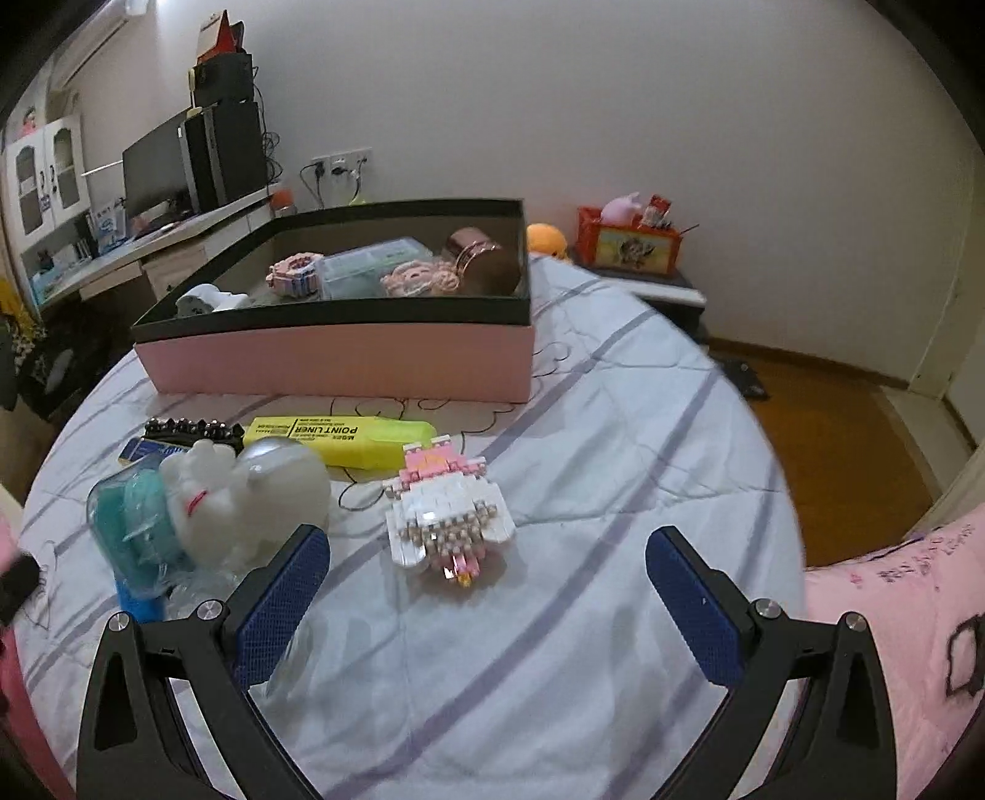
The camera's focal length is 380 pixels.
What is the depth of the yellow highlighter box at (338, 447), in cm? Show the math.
Actual size: about 2.5 cm
Edge pixels: (336, 469), (342, 415)
Size in pixels = sqrt((342 - 336)^2 + (469 - 415)^2) = 54 px
Depth = focal length * actual size / size in pixels = 380 * 2.5 / 54 = 17.6 cm
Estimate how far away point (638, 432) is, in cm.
17.5
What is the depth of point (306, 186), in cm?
109.8
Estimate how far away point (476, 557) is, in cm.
12.4
